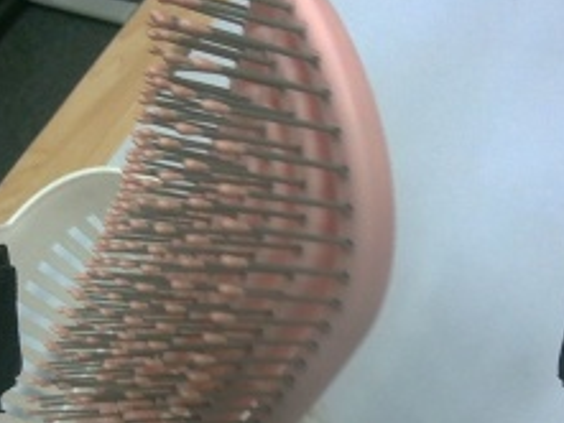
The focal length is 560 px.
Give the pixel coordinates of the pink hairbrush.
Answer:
(259, 235)

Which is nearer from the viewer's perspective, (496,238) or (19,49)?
(496,238)

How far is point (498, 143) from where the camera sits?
0.849 ft

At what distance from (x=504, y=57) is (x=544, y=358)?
15.0 cm

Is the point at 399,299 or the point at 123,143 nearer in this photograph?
the point at 399,299

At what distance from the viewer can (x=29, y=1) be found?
175.3 centimetres

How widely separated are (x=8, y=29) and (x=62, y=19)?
20.9cm

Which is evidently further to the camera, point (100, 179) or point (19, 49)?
point (19, 49)

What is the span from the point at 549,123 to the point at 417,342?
0.117m

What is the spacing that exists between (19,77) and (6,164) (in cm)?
32.3

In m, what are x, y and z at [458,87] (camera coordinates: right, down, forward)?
(0.085, -0.060, 0.282)

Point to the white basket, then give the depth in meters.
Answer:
(67, 230), 0.185 meters

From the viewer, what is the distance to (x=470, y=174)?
0.835 ft

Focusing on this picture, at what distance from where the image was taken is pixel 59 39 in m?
1.592

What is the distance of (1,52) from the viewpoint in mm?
1653

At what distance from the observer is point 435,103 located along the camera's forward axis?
0.281 metres

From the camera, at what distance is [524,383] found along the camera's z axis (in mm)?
203

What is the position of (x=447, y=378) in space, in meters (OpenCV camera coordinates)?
(0.062, 0.063, 0.211)

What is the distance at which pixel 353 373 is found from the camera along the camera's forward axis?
0.221 meters
